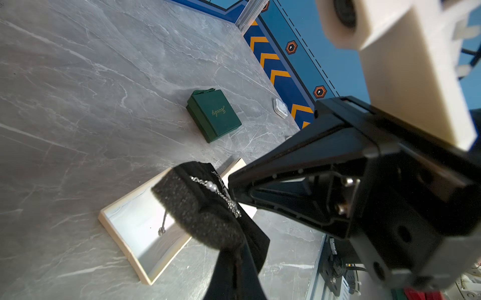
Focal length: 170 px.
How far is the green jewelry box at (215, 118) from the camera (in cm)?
31.4
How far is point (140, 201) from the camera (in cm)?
21.5
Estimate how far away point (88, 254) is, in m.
0.17
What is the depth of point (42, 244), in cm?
15.4
